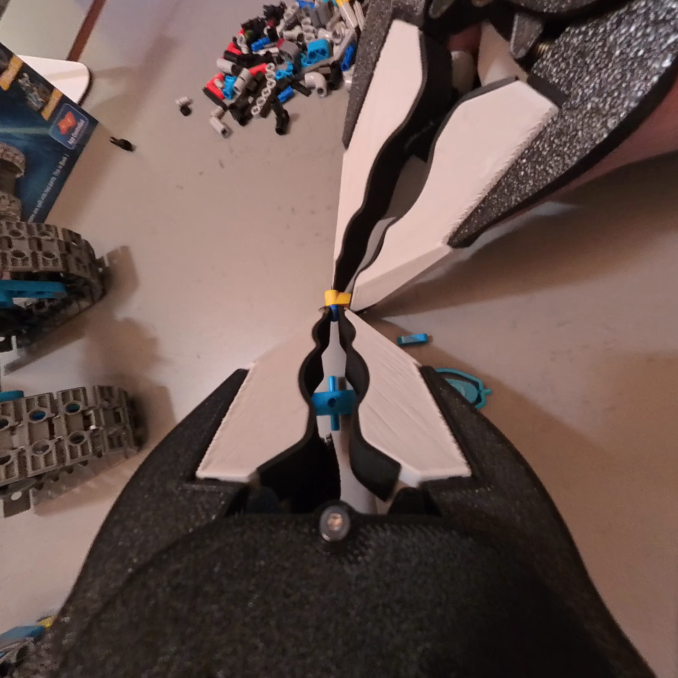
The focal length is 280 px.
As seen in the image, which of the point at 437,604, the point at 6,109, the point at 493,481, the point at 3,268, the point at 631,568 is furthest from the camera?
the point at 6,109

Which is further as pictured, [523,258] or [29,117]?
[29,117]

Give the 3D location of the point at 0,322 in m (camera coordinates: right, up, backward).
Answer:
(-0.240, 0.012, -0.201)

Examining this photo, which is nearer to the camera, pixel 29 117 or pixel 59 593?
pixel 59 593

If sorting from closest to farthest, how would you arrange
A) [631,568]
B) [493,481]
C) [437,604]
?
[437,604], [493,481], [631,568]

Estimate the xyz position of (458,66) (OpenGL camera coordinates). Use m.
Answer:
(0.042, 0.096, -0.100)

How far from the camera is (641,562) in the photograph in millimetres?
112

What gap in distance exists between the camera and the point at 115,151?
0.795ft

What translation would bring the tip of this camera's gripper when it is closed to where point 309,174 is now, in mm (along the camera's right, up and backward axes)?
(-20, 95, -38)

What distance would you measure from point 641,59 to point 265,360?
0.377 ft

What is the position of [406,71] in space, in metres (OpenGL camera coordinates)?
(0.022, 0.088, -0.094)

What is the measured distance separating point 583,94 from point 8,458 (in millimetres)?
241

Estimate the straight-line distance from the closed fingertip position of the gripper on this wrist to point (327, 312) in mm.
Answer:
19

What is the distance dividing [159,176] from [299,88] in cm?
12.6

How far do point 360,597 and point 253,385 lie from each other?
0.059 m

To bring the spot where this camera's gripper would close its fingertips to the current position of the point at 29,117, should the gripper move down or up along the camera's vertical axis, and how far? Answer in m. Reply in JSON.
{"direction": "up", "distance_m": 0.159}

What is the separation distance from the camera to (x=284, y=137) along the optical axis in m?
0.202

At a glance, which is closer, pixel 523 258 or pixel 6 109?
pixel 523 258

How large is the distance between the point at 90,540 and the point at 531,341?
0.275m

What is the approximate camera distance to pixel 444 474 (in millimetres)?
64

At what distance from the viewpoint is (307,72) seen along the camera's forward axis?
0.205m

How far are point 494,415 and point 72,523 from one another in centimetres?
25.6

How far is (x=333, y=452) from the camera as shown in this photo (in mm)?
150

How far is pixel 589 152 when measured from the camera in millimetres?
66

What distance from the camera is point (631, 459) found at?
120 millimetres

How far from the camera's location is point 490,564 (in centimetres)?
4.7

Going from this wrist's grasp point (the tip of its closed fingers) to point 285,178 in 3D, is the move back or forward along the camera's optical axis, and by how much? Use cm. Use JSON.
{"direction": "forward", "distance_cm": 4.2}
